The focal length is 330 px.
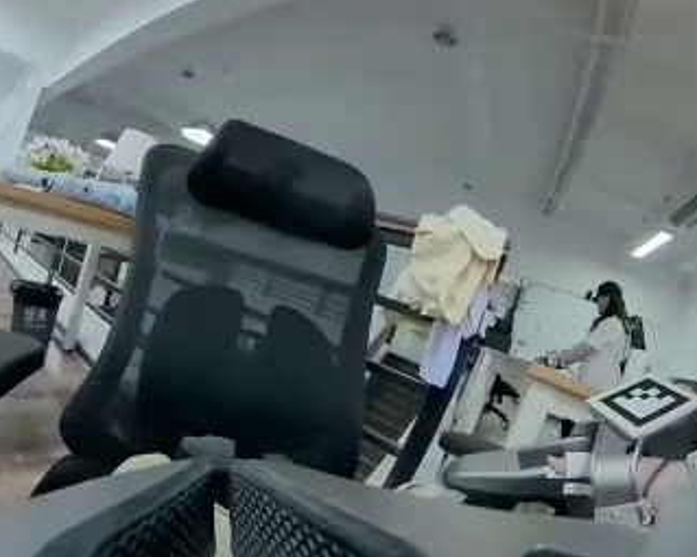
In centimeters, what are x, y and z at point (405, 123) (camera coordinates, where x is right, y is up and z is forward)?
(76.2, 188.4, 403.6)

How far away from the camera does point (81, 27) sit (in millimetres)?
2270

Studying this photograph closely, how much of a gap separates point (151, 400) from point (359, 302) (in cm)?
39.9

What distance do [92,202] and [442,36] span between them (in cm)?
297.6

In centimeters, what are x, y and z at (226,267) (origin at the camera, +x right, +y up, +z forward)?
(-19.4, 1.9, 50.6)

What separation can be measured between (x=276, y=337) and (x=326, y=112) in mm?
4274

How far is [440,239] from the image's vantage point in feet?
2.673

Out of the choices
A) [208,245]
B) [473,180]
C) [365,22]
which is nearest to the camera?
[208,245]

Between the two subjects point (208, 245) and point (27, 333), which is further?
point (27, 333)

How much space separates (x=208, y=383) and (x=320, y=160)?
0.448m

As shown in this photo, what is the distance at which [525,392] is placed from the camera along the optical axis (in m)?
0.625

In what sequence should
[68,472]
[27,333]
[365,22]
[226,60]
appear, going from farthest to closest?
[226,60]
[365,22]
[27,333]
[68,472]

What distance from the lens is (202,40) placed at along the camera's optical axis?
3028 millimetres

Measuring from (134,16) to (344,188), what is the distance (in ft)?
8.559

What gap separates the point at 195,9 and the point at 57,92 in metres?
2.759

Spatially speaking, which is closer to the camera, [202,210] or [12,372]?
[12,372]

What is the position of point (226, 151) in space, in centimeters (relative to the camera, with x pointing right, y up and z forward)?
(-19.4, 21.7, 50.8)

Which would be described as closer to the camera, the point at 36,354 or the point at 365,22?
the point at 36,354

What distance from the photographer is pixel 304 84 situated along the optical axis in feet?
11.956

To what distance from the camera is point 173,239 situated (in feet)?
1.526

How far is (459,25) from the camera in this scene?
2.457m

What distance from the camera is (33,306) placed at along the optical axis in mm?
1089

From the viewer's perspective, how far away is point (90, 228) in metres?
0.520
